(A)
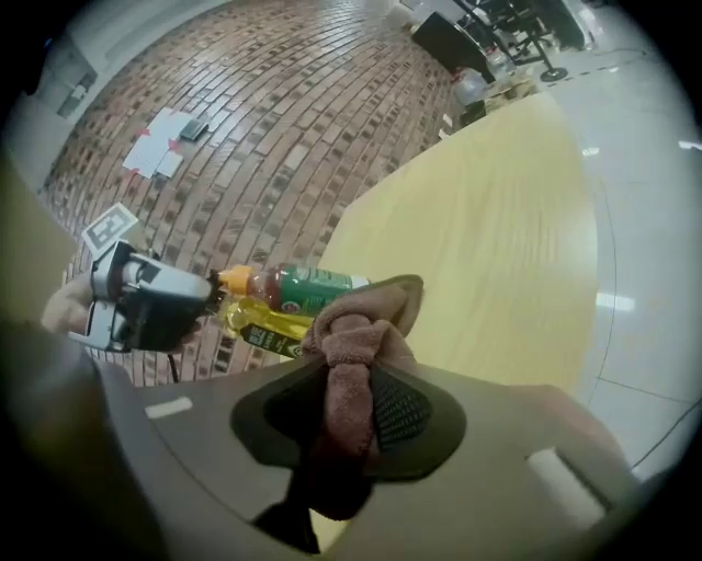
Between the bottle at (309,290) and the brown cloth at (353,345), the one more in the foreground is the brown cloth.
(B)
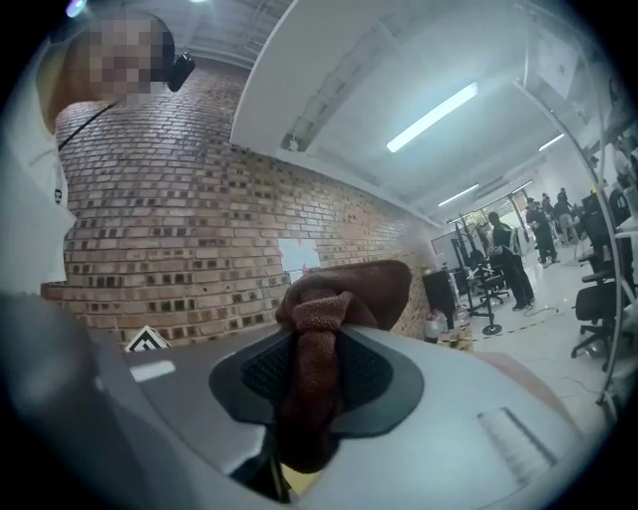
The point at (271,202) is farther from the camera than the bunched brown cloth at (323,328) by 92.8 centimeters.
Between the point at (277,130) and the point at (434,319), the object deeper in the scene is the point at (434,319).
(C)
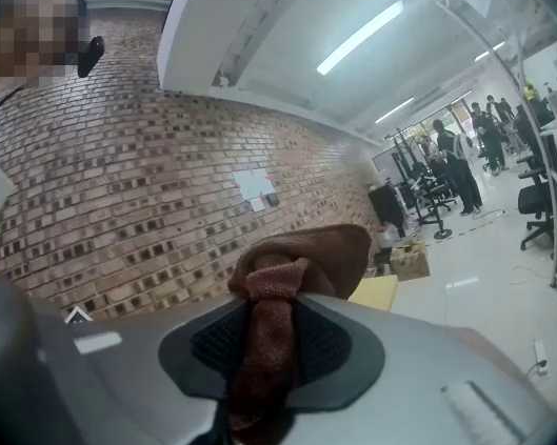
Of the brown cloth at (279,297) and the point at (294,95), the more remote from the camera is the point at (294,95).
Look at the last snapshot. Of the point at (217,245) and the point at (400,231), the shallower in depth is the point at (217,245).
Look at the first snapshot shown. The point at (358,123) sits 60.1 centimeters from the camera.
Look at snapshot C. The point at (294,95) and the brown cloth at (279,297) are 270.9 centimeters apart.
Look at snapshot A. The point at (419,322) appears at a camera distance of 12.5 centimeters.
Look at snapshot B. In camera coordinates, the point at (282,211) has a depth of 105.3 centimeters.
